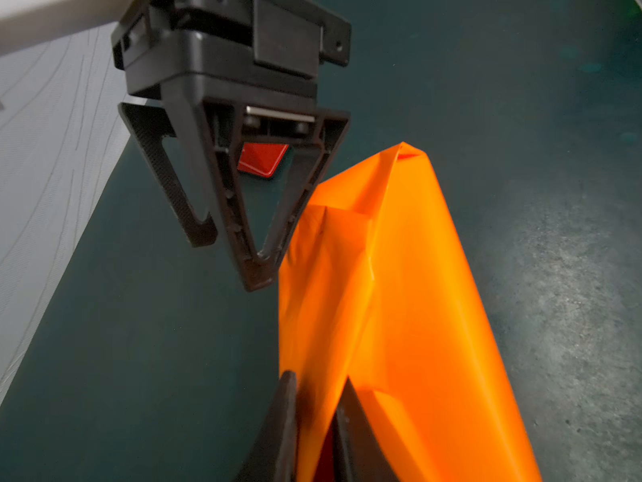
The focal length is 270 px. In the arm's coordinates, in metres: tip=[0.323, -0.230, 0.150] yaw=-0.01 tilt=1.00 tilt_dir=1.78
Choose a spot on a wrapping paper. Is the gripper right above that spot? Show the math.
Wrapping paper: at (413, 312)
Where the gripper would land: (315, 388)
Offset right in the picture ≈ 0.037 m
Offset up in the picture ≈ 0.024 m
Picture right, in the arm's axes = (cos(yaw), sin(yaw)) = (cos(-0.01), sin(-0.01)) = (1.000, -0.010)
Picture up, in the arm's axes = (-sin(yaw), cos(yaw)) = (0.010, 1.000)
Move = offset right * picture right + offset up * picture up = 0.037 * (1.000, -0.010) + 0.024 * (0.010, 1.000) = (0.037, 0.024) m
New position = tip + move = (0.323, -0.230) + (0.037, 0.024) = (0.360, -0.206) m
Distance to move = sqrt(0.037^2 + 0.024^2) = 0.044 m
Lined up (within 0.02 m)? 0.044 >= 0.02, so no
